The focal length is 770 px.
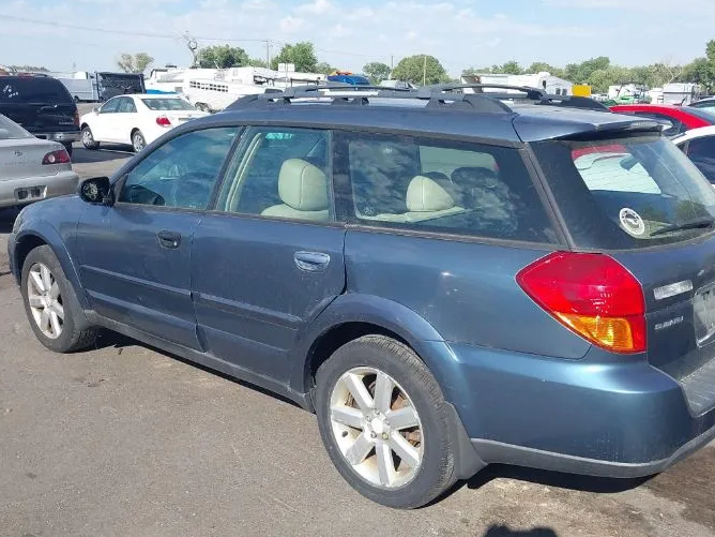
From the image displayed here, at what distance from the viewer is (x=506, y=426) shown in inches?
116

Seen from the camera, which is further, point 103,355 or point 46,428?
point 103,355

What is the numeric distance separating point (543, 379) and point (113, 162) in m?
16.2

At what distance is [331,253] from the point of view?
11.4ft

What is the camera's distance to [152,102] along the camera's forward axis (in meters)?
18.5

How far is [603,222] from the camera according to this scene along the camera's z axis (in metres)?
2.93

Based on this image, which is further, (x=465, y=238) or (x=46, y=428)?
(x=46, y=428)

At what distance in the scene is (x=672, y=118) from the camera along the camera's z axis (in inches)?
424

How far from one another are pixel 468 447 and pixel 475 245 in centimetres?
83

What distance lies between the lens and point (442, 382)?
3081mm

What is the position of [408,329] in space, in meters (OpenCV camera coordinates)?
(0.21, 0.25, 3.14)

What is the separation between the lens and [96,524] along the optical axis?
132 inches

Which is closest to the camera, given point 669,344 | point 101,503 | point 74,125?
point 669,344

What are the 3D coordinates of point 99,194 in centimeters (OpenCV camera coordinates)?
(-158, -45, 477)

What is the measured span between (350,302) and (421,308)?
1.23ft

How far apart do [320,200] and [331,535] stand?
4.98 feet

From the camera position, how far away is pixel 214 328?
411 cm

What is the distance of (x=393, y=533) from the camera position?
3241 mm

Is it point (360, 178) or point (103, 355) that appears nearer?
point (360, 178)

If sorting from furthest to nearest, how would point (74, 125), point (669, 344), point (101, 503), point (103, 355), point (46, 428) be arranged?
point (74, 125), point (103, 355), point (46, 428), point (101, 503), point (669, 344)

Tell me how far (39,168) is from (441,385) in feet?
25.7

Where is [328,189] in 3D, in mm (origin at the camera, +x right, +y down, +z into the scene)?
(-139, -377, 3653)

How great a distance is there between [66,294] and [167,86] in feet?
99.2
